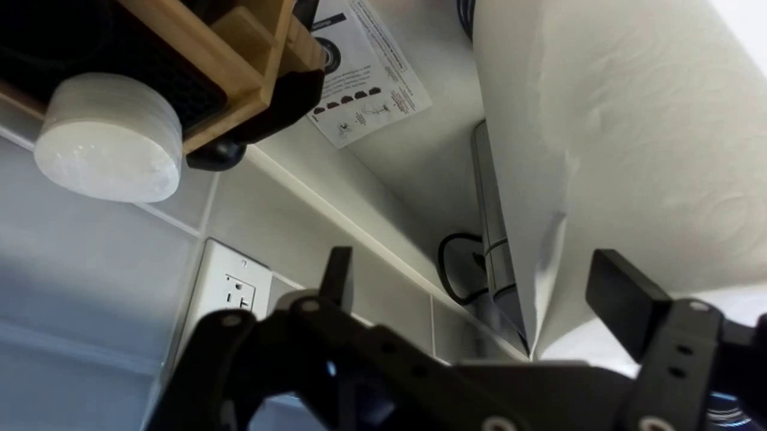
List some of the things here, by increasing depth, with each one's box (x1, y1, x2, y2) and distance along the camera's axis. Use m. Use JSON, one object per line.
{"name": "white paper towel roll", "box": [475, 0, 767, 347], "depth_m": 0.199}
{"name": "white round container", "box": [34, 73, 182, 202], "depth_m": 0.213}
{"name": "wooden organizer box", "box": [0, 0, 325, 154], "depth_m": 0.262}
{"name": "white electrical outlet", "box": [182, 239, 272, 344], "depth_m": 0.354}
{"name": "gray appliance with cord", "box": [471, 122, 529, 350], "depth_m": 0.417}
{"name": "white instruction sheet", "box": [309, 0, 431, 148], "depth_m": 0.470}

